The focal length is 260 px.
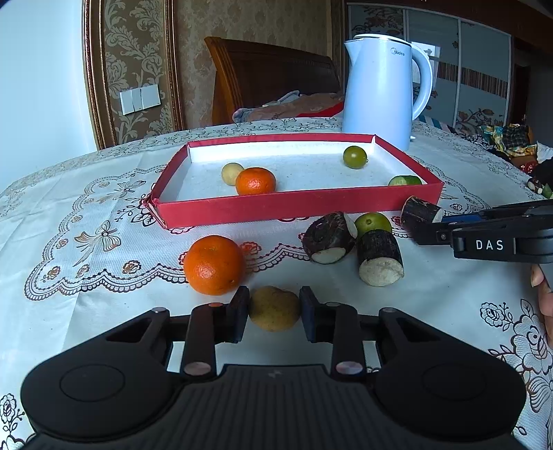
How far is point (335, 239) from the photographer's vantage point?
188mm

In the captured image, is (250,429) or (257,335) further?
(257,335)

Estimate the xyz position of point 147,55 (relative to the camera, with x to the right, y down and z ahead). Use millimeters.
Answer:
(-492, -681, 748)

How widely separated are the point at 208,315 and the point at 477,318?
0.19 meters

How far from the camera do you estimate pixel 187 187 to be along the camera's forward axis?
0.32 m

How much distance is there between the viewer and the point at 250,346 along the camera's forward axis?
0.472ft

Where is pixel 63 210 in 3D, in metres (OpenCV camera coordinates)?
(-0.312, -0.029, 0.290)

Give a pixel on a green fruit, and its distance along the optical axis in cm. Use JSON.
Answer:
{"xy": [373, 223], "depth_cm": 19.7}

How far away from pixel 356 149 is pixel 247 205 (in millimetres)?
200

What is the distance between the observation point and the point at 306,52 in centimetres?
182.8

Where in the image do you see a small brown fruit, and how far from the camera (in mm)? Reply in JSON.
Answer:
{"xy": [275, 308], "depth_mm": 135}

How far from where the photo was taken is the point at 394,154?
0.36 m

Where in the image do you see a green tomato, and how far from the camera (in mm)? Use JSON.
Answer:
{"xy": [355, 156], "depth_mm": 342}

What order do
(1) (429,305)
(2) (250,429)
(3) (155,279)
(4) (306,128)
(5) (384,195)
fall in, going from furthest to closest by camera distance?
(4) (306,128) > (5) (384,195) > (3) (155,279) > (1) (429,305) > (2) (250,429)

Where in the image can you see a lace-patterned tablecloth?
(104, 242)

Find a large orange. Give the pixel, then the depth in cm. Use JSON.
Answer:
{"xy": [214, 265], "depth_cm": 16.2}

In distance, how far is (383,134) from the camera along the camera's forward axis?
0.45m

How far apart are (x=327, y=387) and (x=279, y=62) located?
1.82 meters

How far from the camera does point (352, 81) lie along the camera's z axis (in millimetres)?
437

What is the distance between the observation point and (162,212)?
0.23 metres

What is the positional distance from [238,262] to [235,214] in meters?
0.08

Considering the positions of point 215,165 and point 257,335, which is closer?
point 257,335

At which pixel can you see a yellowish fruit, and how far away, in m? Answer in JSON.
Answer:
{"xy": [231, 172], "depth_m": 0.305}
